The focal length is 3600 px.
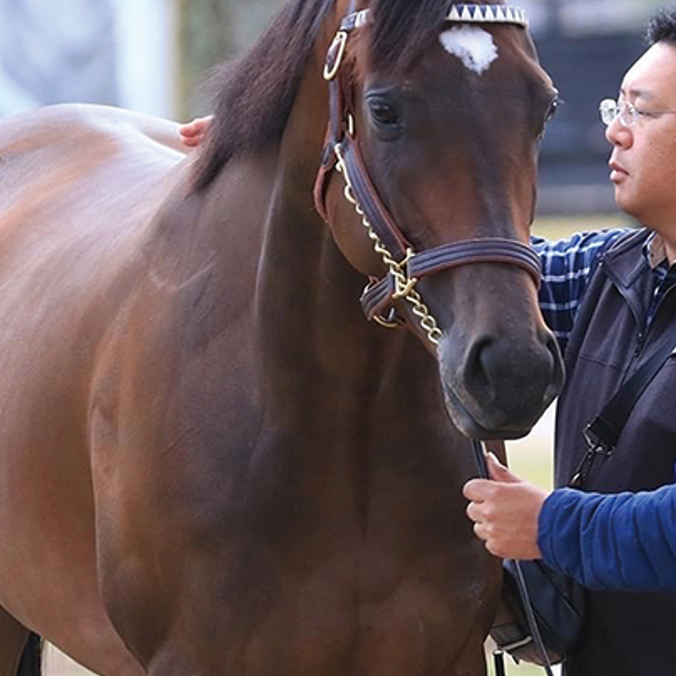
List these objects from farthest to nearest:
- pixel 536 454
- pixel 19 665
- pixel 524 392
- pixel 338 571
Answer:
pixel 536 454 → pixel 19 665 → pixel 338 571 → pixel 524 392

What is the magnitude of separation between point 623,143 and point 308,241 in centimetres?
60

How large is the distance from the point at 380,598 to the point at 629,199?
74cm

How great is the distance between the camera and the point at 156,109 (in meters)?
35.8

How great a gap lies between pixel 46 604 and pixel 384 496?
4.34ft

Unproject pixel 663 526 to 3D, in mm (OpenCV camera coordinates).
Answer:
(409, 236, 4520)

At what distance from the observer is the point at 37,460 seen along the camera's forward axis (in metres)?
6.27

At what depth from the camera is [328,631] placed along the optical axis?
5.23 m

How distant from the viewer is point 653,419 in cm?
528

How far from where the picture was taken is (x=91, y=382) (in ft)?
19.6

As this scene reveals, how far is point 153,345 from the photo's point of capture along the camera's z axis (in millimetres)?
5537

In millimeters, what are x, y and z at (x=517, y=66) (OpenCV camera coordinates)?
(232, -351, 4655)

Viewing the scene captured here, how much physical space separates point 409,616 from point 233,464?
0.34 metres

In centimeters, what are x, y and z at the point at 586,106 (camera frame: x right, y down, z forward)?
(242, -226, 3514)

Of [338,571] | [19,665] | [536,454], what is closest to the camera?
[338,571]

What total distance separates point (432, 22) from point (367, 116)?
172mm

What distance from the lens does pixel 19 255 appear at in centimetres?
718

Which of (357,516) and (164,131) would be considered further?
(164,131)

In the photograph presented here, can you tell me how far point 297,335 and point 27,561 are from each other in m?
1.36

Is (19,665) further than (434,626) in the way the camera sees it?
Yes

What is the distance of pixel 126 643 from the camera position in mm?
5640

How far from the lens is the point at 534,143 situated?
468 cm
